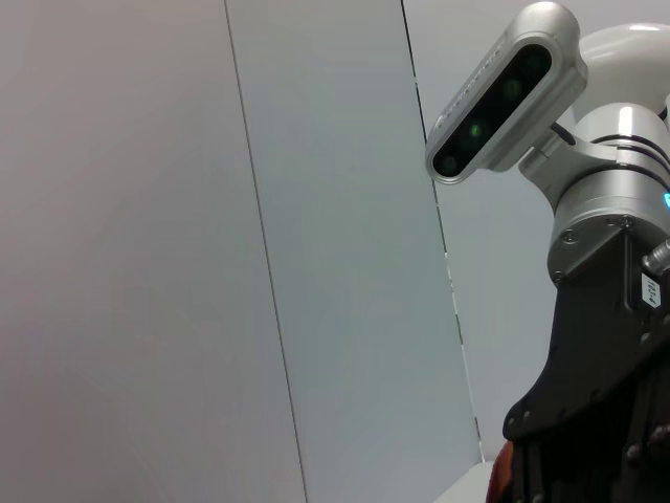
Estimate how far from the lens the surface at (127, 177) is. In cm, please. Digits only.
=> 49.0
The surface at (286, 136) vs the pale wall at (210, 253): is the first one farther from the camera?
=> yes
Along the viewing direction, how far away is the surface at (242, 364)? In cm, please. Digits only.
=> 55.6
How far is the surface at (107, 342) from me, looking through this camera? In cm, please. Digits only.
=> 44.9
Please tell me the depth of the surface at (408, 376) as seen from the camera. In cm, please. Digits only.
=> 79.1
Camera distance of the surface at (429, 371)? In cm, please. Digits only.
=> 84.0
